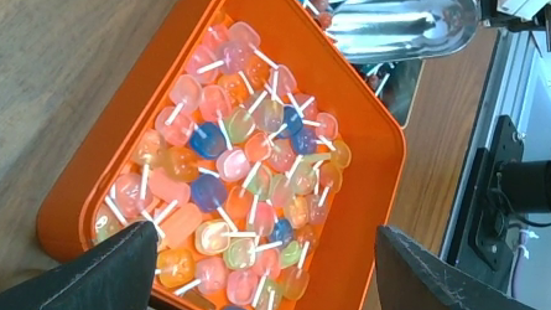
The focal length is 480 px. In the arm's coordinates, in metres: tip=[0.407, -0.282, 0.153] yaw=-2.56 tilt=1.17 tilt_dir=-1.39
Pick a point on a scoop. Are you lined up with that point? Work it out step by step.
Scoop: at (422, 20)
Spot straight below the gripper: (94, 234)
Gap right in the picture: about 0.208 m
Gap up in the picture: about 0.160 m
Picture right, in the arm's axes = (cos(yaw), sin(yaw)) = (cos(-2.56), sin(-2.56)) = (-0.836, -0.549)
Picture up, in the arm's axes = (-sin(yaw), cos(yaw)) = (0.549, -0.836)
Move = gap right * picture right + gap up * picture up = 0.208 * (-0.836, -0.549) + 0.160 * (0.549, -0.836) = (-0.086, -0.248) m
Goal = tip + move = (0.407, -0.282) + (-0.086, -0.248) = (0.321, -0.530) m
Distance to move = sqrt((-0.086)^2 + (-0.248)^2) = 0.262 m
Lined up (within 0.02 m)? 0.262 >= 0.02, so no
